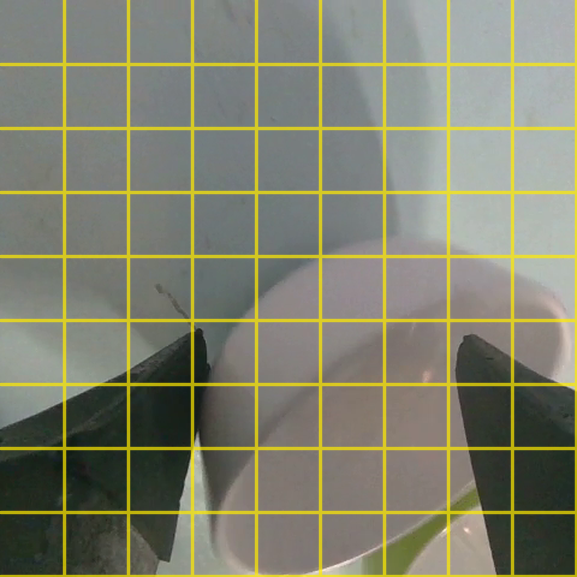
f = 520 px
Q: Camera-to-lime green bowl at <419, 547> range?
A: 20.4 centimeters.
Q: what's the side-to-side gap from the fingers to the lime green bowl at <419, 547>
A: 3.4 centimeters to the right.
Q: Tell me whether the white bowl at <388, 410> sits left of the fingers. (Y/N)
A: N.
